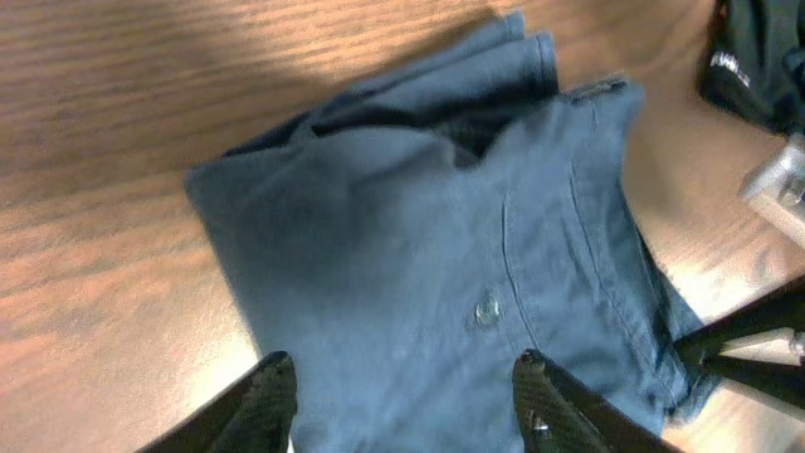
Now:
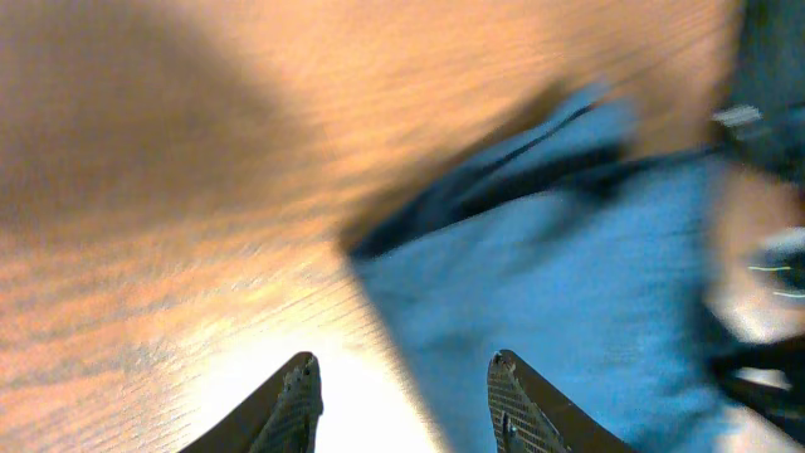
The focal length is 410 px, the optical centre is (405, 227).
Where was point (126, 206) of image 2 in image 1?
[55, 160]
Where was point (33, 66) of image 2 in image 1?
out of view
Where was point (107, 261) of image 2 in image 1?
[36, 219]
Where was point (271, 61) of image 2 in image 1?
out of view
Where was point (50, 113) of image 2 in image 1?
out of view
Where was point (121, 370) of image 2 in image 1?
[57, 336]
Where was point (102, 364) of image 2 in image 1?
[35, 329]
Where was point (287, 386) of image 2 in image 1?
on the gripper
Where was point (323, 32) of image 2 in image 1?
out of view
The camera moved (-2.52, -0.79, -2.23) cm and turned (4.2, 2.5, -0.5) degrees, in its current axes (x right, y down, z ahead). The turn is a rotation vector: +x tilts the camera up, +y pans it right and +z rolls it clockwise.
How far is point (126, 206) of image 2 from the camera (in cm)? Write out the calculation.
Same point in image 1: (55, 160)
Lens distortion: small
Without the rotation = (55, 160) rotated by (-4.2, -2.5, 0.5) degrees = (27, 185)
Disparity in x = 27 − 126 = -99 px
Pixels from centre = 27 − 405 = -378 px
Depth = (focal length × move right − pixels from centre × move ahead) ÷ disparity = (410 × (-2.52) − (-378) × (-2.23)) ÷ (-99) = (-1033.2 − 842.94) ÷ (-99) = -1876.14 ÷ (-99) = 19.0 cm
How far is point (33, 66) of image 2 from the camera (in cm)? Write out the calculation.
Same point in image 1: out of view, so can't triangulate
Estimated depth ≈ 17.9 cm
